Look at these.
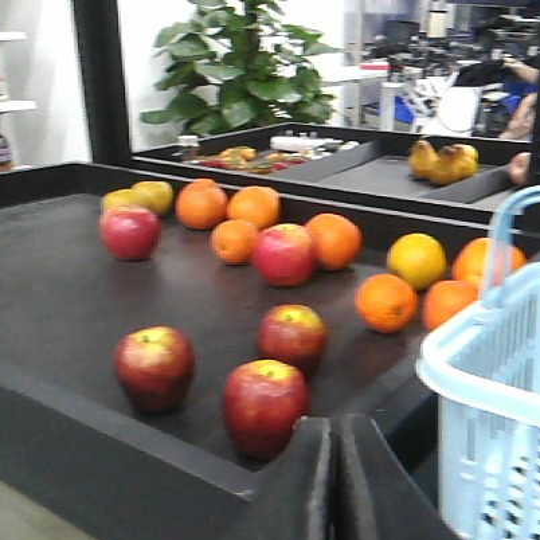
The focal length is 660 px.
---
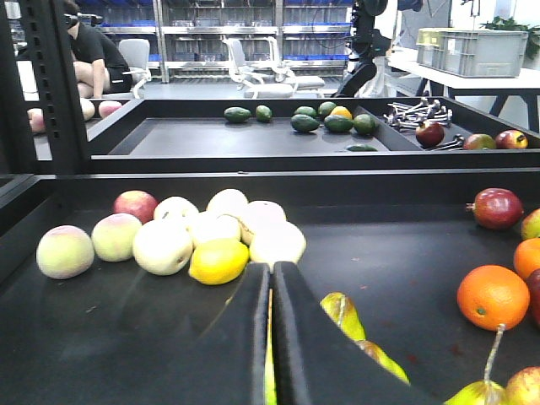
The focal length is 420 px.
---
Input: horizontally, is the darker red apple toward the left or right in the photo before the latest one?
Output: left
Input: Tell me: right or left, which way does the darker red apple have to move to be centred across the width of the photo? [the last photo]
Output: left
